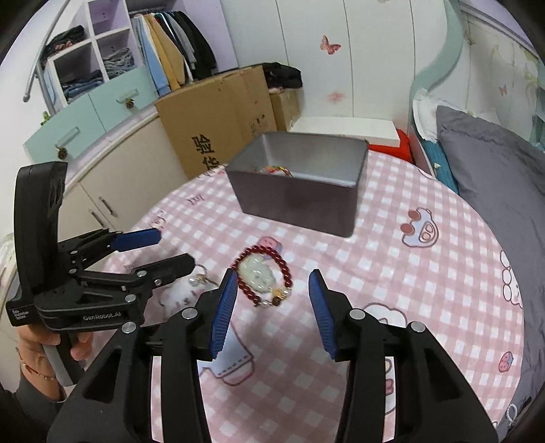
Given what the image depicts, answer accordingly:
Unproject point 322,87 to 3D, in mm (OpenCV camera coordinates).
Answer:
(318, -847, 1110)

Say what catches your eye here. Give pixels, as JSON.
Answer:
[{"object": "grey cover", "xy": [493, 170]}]

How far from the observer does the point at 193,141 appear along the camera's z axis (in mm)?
877

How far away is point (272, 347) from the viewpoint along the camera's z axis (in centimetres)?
15.0

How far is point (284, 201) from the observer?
0.214m

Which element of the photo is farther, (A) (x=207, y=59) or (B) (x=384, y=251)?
(A) (x=207, y=59)

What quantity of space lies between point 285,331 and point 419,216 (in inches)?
7.70

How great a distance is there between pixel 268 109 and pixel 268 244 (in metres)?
0.904

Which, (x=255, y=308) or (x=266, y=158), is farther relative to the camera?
(x=266, y=158)

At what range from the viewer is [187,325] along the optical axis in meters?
0.065

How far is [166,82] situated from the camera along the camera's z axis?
32.48 inches

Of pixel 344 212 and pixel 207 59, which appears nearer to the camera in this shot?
pixel 344 212

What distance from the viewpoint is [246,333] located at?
16.3 centimetres

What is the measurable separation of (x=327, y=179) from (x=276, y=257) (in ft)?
0.447

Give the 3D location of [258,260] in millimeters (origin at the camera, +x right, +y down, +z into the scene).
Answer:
(-14, 40, 213)

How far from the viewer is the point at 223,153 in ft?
2.885

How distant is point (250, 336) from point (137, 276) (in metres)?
0.103

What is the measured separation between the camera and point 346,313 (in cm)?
7.7
